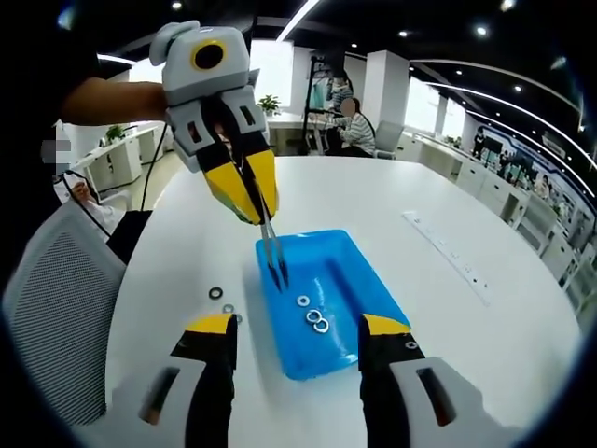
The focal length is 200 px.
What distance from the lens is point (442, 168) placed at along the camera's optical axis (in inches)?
101.66

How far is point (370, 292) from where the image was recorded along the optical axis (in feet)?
0.681

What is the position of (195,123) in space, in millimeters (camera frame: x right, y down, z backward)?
(-83, -83, -125)

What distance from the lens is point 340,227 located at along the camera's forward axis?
36.6 cm

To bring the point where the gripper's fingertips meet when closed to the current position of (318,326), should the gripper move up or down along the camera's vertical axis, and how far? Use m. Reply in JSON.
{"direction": "down", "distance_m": 0.048}

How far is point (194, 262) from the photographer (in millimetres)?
264

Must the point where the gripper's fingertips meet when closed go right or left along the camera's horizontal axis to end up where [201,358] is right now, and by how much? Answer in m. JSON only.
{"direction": "left", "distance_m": 0.045}

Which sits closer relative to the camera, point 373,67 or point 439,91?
point 373,67

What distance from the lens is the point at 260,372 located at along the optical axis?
0.154m

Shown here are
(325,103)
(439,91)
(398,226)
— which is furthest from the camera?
(439,91)

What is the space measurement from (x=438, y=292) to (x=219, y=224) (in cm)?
39.8

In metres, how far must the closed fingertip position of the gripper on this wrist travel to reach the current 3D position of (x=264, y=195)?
0.088

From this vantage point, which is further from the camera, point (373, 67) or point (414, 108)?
point (414, 108)

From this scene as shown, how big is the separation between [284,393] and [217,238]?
25.7cm

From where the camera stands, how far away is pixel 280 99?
3.530 meters

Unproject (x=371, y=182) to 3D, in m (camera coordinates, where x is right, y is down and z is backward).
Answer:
(0.225, -0.143, -0.579)

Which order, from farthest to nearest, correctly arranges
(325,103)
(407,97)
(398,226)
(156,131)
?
(407,97)
(156,131)
(325,103)
(398,226)

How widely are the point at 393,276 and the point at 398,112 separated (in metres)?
4.517

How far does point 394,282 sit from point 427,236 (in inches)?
7.12

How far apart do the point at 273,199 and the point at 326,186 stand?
0.404m

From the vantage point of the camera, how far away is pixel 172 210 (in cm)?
37.5

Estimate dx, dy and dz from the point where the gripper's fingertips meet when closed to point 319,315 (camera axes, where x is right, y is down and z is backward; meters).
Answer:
(0.018, 0.039, -0.084)

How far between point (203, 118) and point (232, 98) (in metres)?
0.032

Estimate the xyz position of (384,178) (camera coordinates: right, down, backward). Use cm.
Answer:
(29.4, -17.1, -62.4)

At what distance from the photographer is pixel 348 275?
252mm

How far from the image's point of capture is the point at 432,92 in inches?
137.89
